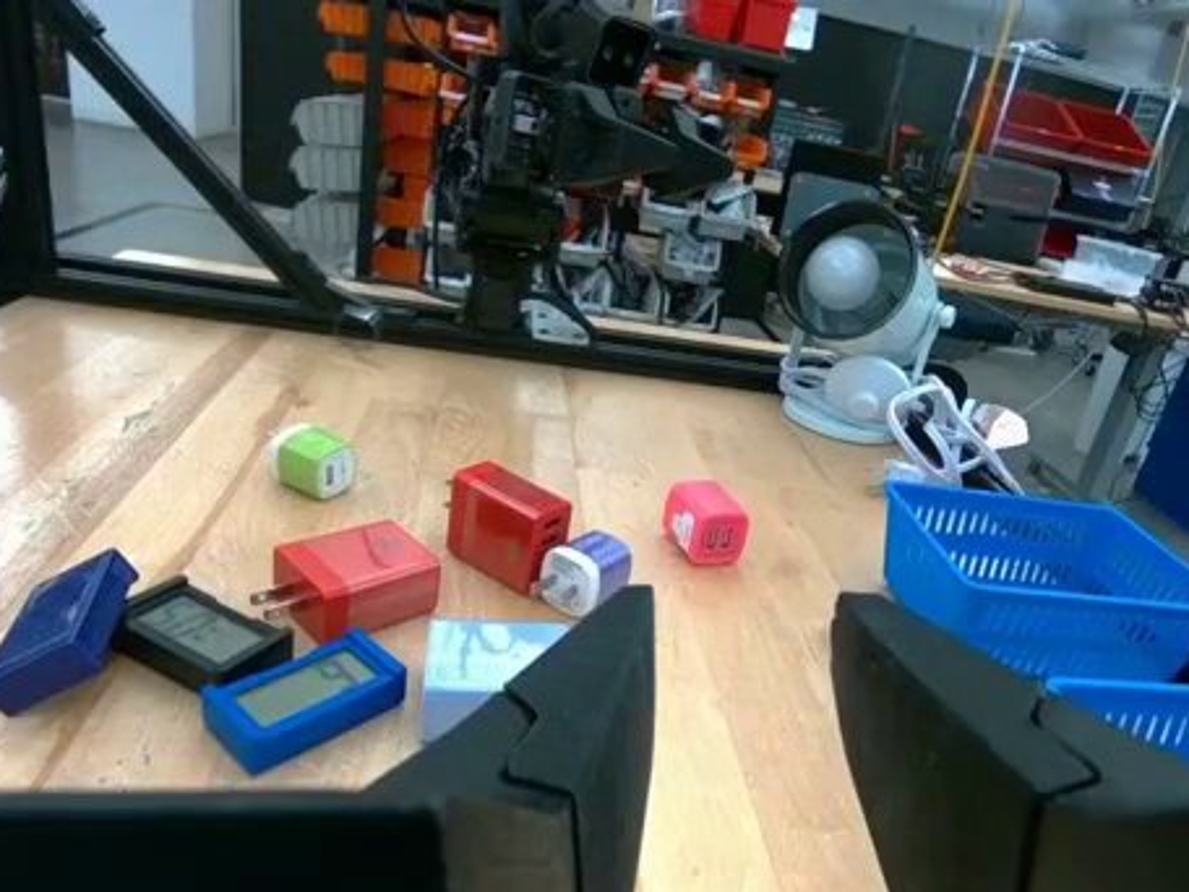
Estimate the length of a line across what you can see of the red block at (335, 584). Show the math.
True size ~ 6.8 cm
Opposite edges: (276, 599), (438, 561)
Apparent size = sqrt((438 - 276)**2 + (599 - 561)**2) = 166 px
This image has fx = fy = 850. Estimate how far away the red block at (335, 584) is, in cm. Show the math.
Distance from the camera = focal length * true size / apparent size = 850 * 6.8 / 166 = 34.8 cm
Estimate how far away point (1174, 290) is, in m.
2.636
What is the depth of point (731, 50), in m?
2.103
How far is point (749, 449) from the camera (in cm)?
64.4
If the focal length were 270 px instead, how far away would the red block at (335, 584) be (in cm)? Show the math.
Distance from the camera = focal length * true size / apparent size = 270 * 6.8 / 166 = 11.1 cm
